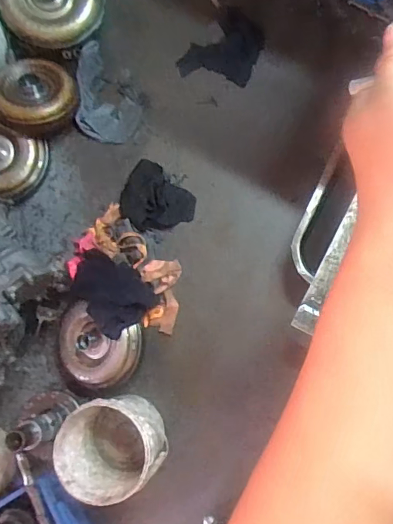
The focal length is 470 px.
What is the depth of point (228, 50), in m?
1.304
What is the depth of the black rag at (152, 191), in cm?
127.3
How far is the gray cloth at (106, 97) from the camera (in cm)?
132.2
